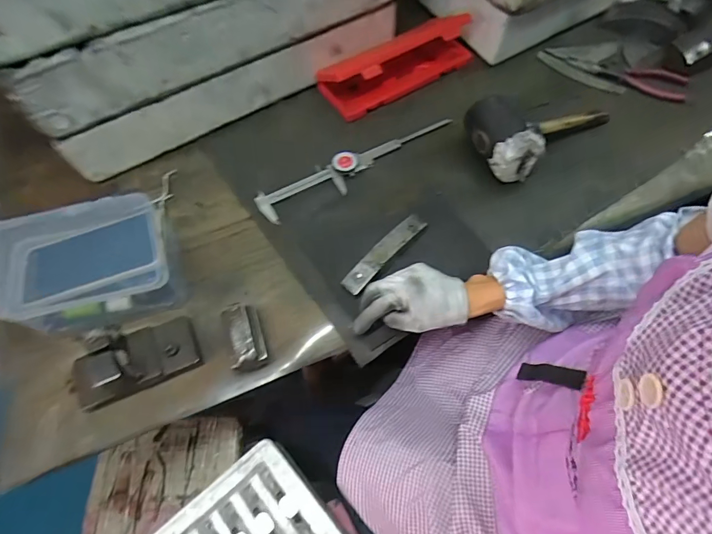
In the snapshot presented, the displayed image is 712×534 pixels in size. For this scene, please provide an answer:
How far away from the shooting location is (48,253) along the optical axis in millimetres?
507

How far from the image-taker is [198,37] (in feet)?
1.75

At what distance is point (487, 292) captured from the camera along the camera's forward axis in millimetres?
468

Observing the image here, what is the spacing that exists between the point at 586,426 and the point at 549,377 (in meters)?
0.12

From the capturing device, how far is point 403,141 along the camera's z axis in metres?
0.64

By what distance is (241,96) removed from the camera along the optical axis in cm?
63.9

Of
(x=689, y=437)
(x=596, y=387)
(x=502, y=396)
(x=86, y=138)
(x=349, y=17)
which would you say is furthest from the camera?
(x=349, y=17)

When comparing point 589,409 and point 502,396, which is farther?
point 502,396

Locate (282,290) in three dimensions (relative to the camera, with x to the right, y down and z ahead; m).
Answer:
(-0.094, 0.031, 0.531)

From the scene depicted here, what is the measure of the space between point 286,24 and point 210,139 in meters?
0.20

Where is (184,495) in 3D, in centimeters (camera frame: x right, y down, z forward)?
(-33.1, 44.4, 79.1)

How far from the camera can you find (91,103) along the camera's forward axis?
0.53 m

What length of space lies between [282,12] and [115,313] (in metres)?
0.45

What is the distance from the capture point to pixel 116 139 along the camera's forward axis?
584mm

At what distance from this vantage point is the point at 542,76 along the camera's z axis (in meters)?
0.71

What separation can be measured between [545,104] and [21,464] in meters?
0.87

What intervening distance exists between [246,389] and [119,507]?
541mm

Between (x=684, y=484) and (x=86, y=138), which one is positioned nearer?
(x=684, y=484)

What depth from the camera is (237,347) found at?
452mm

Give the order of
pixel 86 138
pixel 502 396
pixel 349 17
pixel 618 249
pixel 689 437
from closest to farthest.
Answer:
pixel 689 437 < pixel 618 249 < pixel 502 396 < pixel 86 138 < pixel 349 17

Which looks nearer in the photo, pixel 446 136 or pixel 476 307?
pixel 476 307

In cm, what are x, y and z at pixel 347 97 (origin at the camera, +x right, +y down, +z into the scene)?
(-1.2, -27.7, 67.4)

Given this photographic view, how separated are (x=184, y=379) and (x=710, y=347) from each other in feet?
1.59
